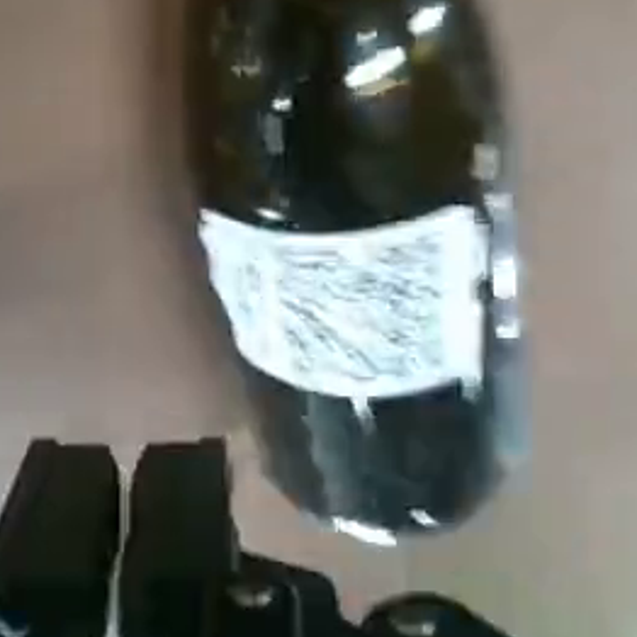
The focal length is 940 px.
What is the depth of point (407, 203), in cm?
21.3
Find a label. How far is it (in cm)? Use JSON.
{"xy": [353, 305], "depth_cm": 22.3}
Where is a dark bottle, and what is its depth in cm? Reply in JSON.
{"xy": [358, 74], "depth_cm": 20.9}
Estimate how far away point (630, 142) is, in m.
0.36
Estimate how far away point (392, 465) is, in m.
0.25
